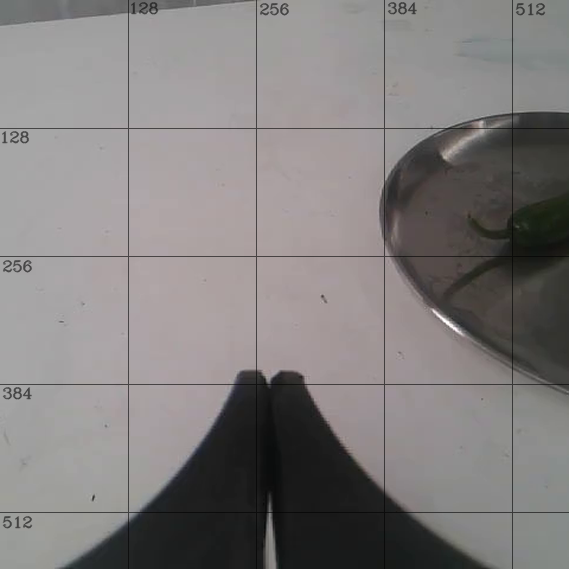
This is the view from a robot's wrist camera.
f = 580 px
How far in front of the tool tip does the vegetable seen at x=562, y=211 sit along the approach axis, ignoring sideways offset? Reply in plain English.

Around 21.6 centimeters to go.

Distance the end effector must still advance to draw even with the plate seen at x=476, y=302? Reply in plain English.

Approx. 17.6 centimeters.

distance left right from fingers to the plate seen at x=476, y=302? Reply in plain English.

That's 11.0 centimeters right.

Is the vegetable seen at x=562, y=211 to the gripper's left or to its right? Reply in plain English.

Right, judging by the image.

